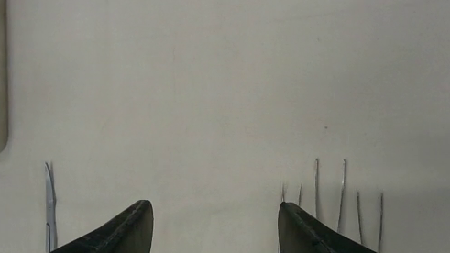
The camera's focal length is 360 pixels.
Work out how far left or right the scissor-handled instrument at (50, 196) is from the claw.
0.169 metres left.
What's the approach distance from the fingertips to the scissor-handled instrument at (50, 196)?
0.130 metres.
